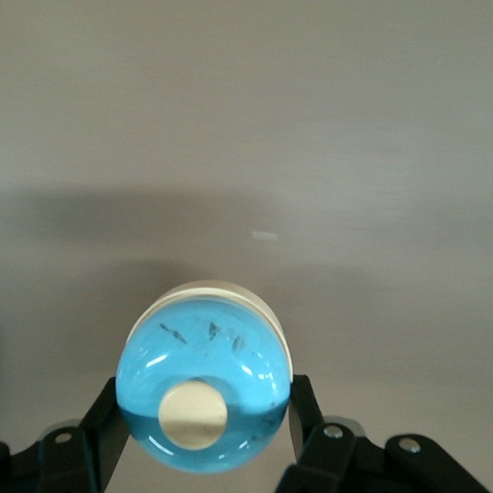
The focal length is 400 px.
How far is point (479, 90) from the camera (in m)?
0.227
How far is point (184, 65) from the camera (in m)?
0.227
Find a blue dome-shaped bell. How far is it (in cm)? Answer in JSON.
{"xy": [204, 396], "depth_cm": 11.3}
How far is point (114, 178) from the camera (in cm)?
23.5
